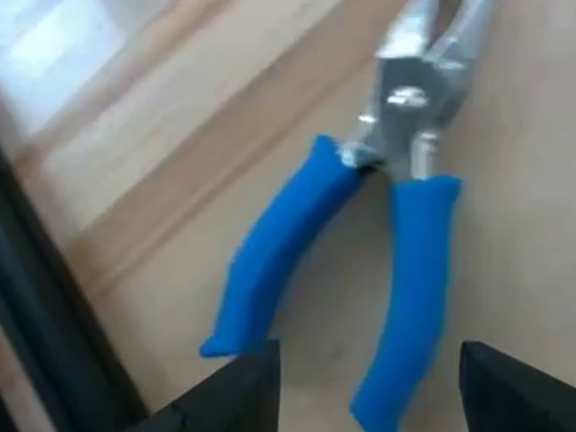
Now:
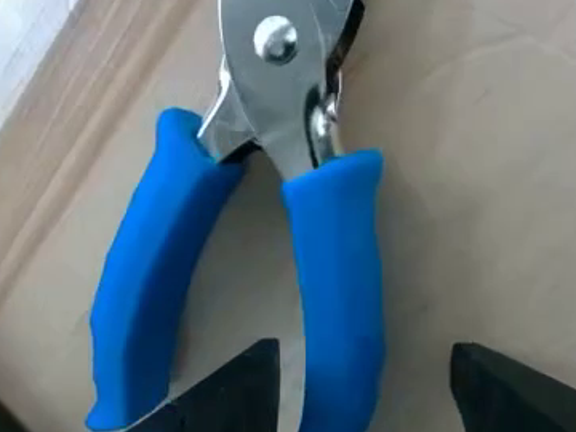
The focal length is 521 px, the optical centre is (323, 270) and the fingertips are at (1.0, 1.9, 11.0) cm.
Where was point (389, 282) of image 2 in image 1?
[453, 281]
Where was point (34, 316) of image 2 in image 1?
[165, 278]
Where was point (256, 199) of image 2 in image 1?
[363, 208]
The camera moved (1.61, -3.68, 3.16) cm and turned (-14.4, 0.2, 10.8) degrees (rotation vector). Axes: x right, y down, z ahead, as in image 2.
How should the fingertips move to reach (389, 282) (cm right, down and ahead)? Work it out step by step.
Match in image 1: (453, 281)
Lens distortion: small
Without the rotation = (453, 281) rotated by (14.4, -0.2, -10.8) degrees = (442, 123)
Parallax in y = 123 - 282 = -159 px
Pixels from centre = 123 - 270 = -147 px
Depth = (focal length · move down - pixels from centre · move ahead) / parallax = (521 · (-3.68) - (-147) · 3.16) / (-159) = (-1917.28 - (-464.52)) / (-159) = -1452.76 / (-159) = 9.1 cm
Right of the camera = (x - centre x) · depth / focal length = (389 - 323) · 9.1 / 521 = 1.2 cm
Down from the camera = (y - centre y) · depth / focal length = (282 - 270) · 9.1 / 521 = 0.2 cm
Offset = (right, down, depth) - fingertips = (1.2, 0.2, 9.1) - (1.0, 1.9, 11.0) = (0.2, -1.7, -1.9) cm
If I closed now, would that point be between the fingertips? no
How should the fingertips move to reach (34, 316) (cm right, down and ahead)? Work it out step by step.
Match in image 1: (165, 278)
Lens distortion: small
Without the rotation = (165, 278) rotated by (14.4, -0.2, -10.8) degrees = (152, 176)
Parallax in y = 176 - 316 = -140 px
Pixels from centre = 176 - 270 = -94 px
Depth = (focal length · move down - pixels from centre · move ahead) / parallax = (521 · (-3.68) - (-94) · 3.16) / (-140) = (-1917.28 - (-297.04)) / (-140) = -1620.24 / (-140) = 11.6 cm
Right of the camera = (x - centre x) · depth / focal length = (34 - 323) · 11.6 / 521 = -6.4 cm
Down from the camera = (y - centre y) · depth / focal length = (316 - 270) · 11.6 / 521 = 1.0 cm
Offset = (right, down, depth) - fingertips = (-6.4, 1.0, 11.6) - (1.0, 1.9, 11.0) = (-7.4, -0.9, 0.6) cm
If I closed now, would that point be between the fingertips? no
